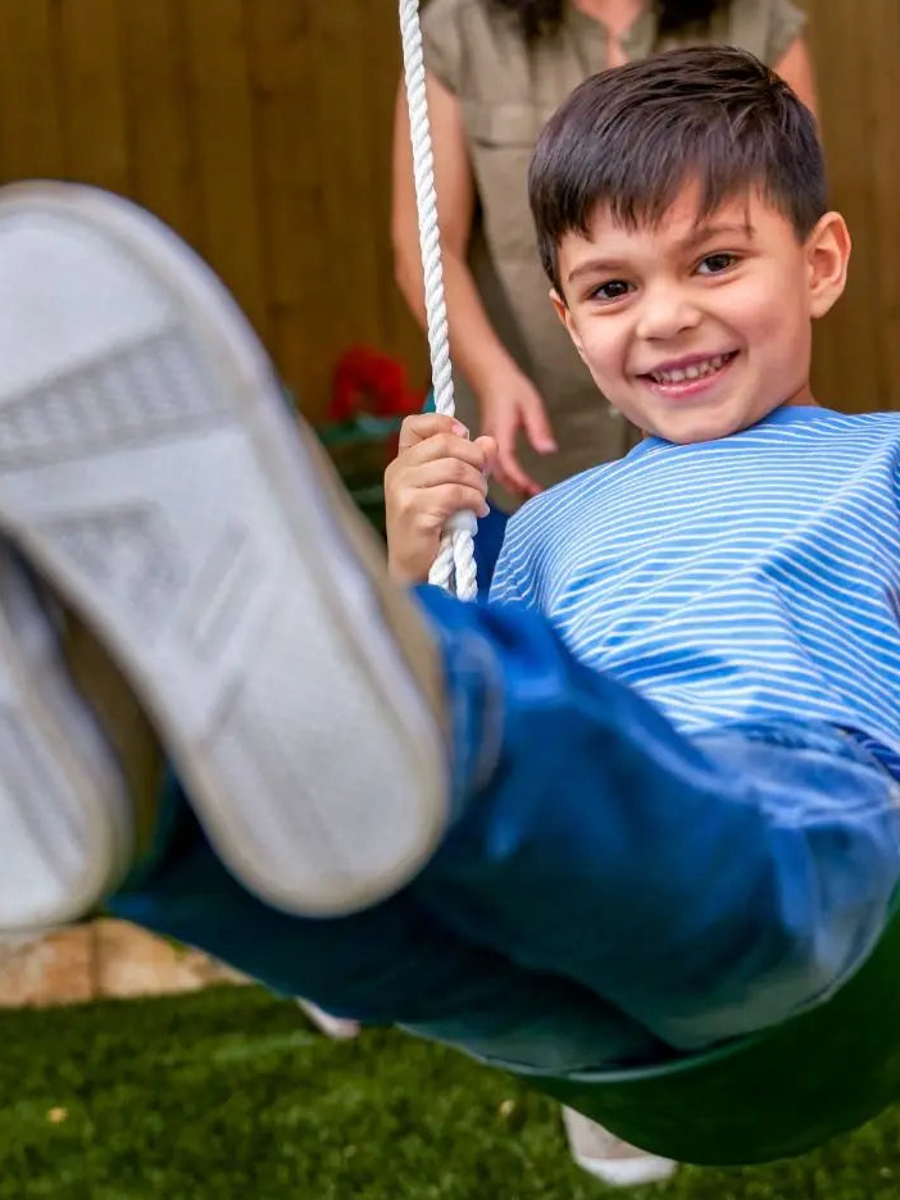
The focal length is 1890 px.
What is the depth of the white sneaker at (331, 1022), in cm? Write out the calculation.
Edge pixels: (295, 1003), (360, 1031)
Actual size parallel to the image plane: about 8.6 cm
Size in pixels = sqrt((360 - 295)^2 + (1031 - 1003)^2) = 71 px
Distance from the camera = focal length * actual size / size in pixels = 1890 * 8.6 / 71 = 228.9 cm
